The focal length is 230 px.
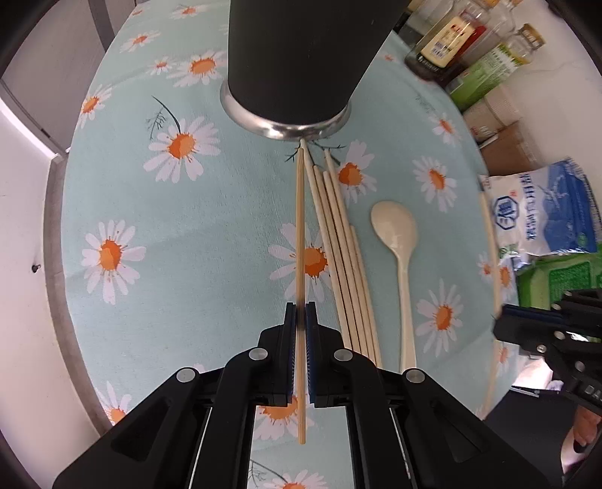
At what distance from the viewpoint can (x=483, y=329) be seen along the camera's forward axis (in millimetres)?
189

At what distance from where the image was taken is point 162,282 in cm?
13.3

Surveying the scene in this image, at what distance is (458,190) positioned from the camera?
204 mm

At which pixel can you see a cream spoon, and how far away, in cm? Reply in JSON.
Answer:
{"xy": [395, 229], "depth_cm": 16.5}

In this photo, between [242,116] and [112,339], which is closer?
[112,339]

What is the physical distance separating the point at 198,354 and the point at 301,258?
0.094m

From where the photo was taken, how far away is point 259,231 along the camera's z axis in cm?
15.3

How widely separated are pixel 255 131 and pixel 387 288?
0.159 metres

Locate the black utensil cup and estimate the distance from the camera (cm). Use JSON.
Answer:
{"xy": [301, 56], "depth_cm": 9.5}

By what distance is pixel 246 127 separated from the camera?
0.529ft

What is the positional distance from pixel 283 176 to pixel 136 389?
7.67 inches

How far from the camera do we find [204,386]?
0.067m

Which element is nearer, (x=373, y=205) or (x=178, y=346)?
(x=178, y=346)

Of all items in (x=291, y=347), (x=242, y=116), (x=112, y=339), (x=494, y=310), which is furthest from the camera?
(x=494, y=310)

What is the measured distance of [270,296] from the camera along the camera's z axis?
0.486 feet

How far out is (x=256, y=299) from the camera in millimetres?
146

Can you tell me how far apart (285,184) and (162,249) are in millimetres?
98

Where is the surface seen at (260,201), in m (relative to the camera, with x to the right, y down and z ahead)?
(-0.029, -0.034, 0.156)

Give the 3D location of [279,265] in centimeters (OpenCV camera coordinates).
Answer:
(-1.5, 0.9, 15.3)
